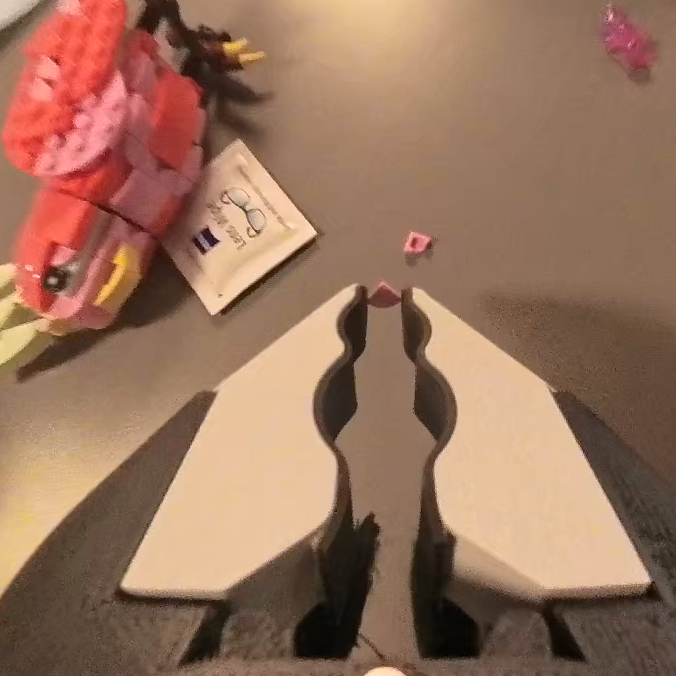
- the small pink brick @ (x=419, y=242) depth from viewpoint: 190 mm
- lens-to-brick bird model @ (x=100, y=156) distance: 182 mm
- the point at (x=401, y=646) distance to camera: 164 mm
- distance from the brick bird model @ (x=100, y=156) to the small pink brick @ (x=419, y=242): 111 mm
